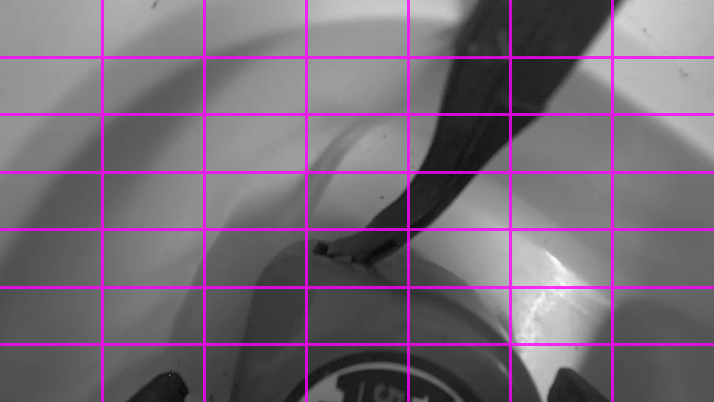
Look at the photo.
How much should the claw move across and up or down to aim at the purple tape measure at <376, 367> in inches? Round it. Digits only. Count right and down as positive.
[0, -1]
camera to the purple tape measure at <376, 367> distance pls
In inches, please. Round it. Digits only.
3
